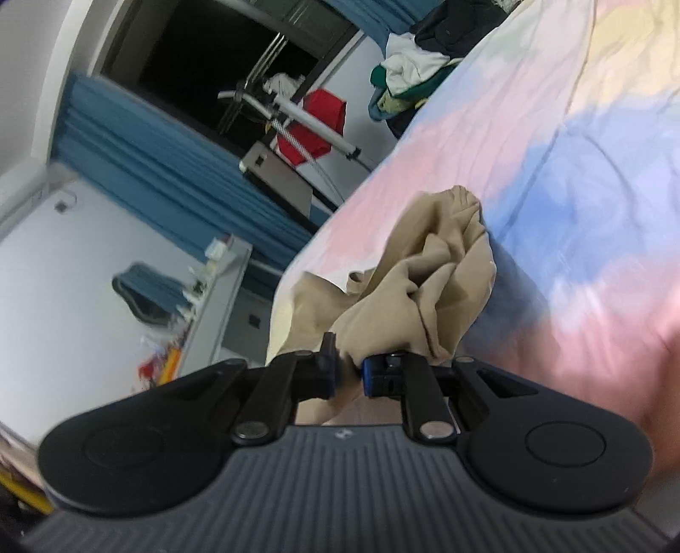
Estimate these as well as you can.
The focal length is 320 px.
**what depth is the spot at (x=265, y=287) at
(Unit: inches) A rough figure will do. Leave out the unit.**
92

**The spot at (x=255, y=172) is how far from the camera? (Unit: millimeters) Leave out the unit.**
1169

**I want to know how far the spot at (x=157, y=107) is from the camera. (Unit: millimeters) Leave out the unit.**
1742

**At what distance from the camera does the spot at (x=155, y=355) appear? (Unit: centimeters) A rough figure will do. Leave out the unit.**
129

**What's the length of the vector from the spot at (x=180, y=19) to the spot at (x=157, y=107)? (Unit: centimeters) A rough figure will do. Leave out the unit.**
67

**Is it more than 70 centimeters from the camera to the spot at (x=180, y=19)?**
yes

